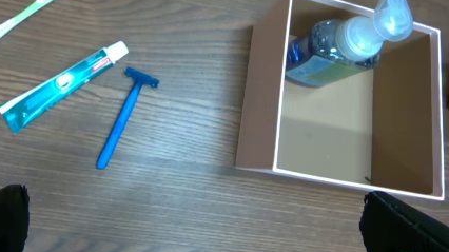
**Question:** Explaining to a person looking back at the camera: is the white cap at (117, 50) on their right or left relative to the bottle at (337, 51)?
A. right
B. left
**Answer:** A

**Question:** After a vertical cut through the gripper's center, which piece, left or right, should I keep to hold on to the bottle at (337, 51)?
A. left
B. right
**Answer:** B

